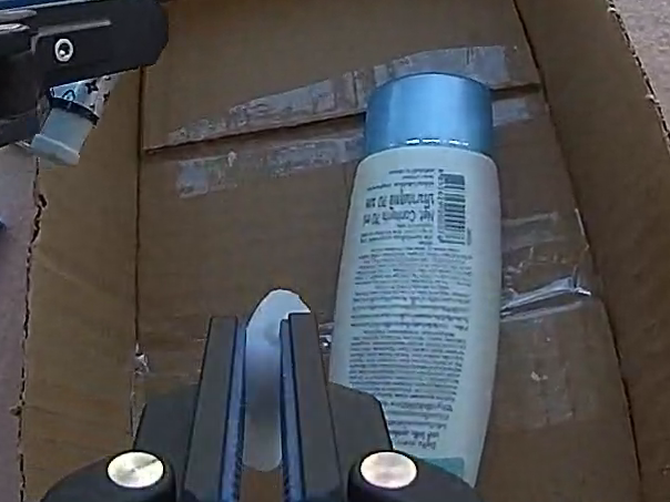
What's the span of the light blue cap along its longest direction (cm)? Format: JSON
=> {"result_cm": 4.0}
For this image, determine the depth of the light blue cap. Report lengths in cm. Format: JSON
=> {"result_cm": 20.9}
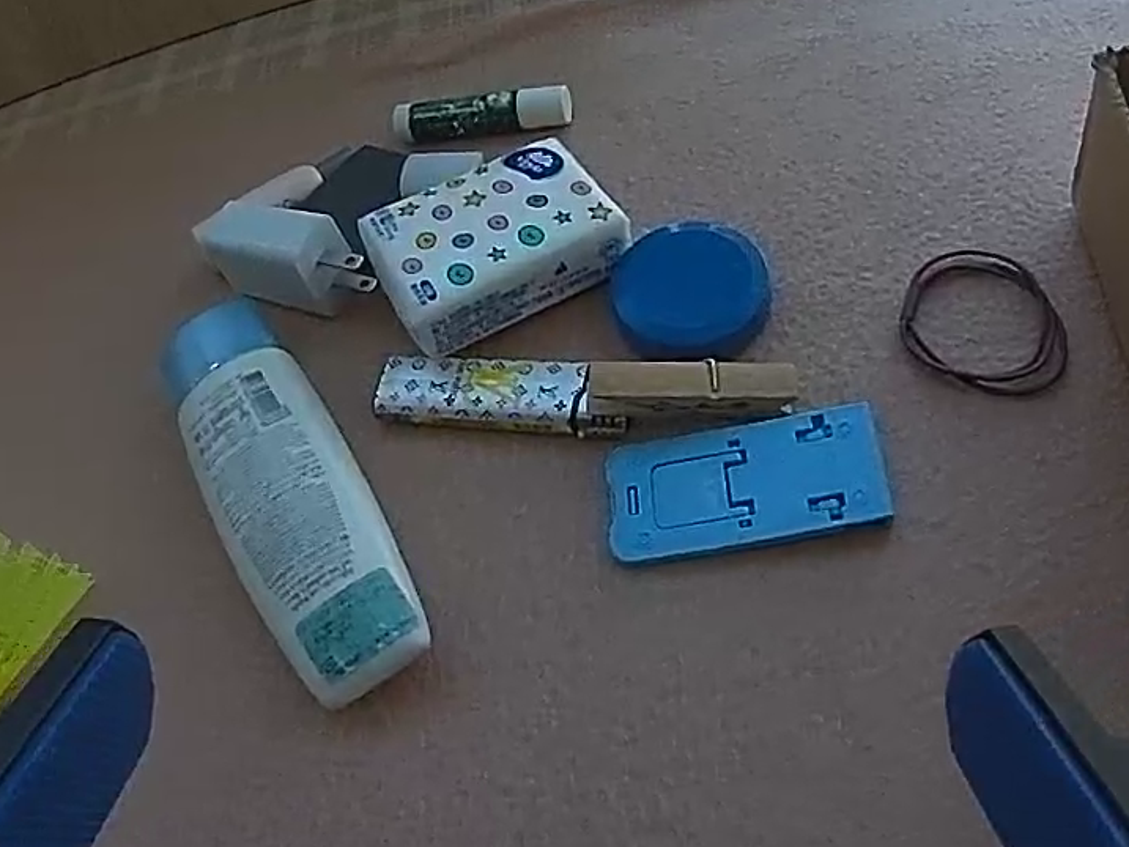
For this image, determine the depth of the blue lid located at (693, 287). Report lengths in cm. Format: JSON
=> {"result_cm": 29.3}
